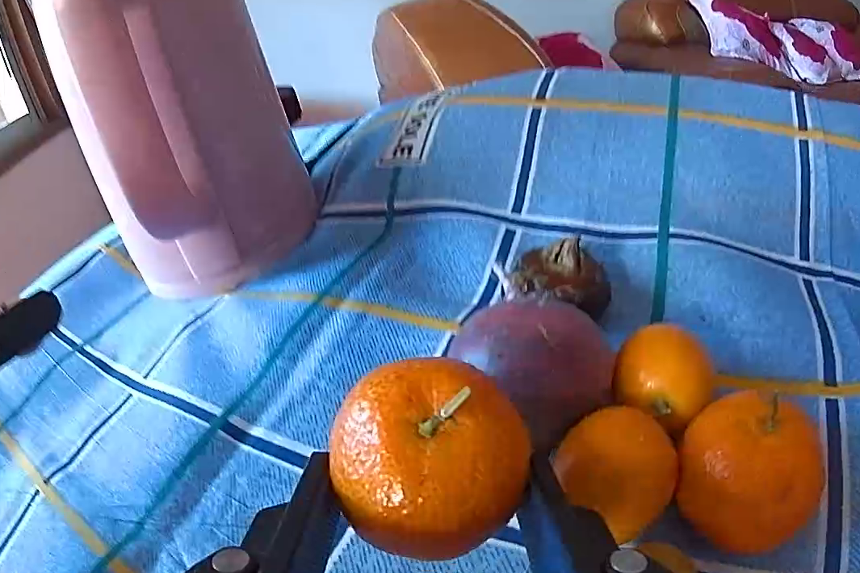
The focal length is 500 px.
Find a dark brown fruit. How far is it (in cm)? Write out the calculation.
Location: (565, 271)
Endpoints: (517, 258), (611, 287)
Apparent size = sqrt((611 - 517)**2 + (287 - 258)**2) = 98 px
Actual size ~ 4.1 cm
Depth = focal length * actual size / apparent size = 500 * 4.1 / 98 = 20.9 cm
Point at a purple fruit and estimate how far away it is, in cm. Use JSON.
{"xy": [533, 360], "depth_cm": 13.9}
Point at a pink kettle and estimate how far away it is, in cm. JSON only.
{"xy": [169, 106], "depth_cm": 21.0}
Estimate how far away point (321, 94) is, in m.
2.11
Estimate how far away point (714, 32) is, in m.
1.60
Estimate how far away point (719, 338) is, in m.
0.18
